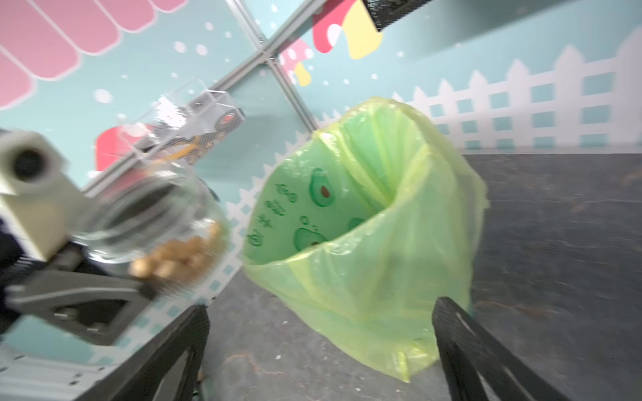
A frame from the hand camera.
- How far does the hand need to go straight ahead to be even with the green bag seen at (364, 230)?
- ~7.3 cm.
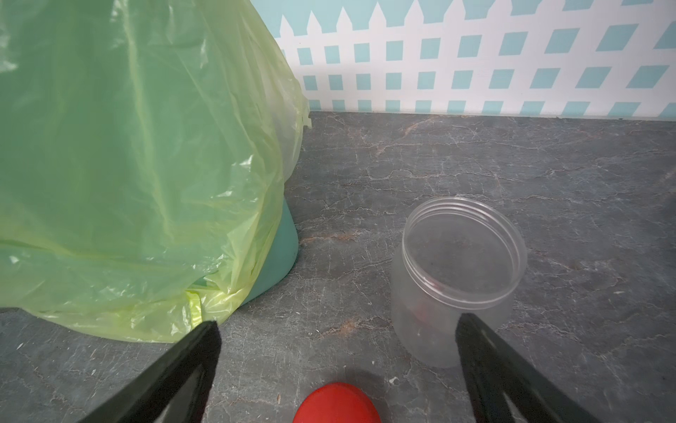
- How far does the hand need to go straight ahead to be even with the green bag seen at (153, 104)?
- ~5.3 cm.
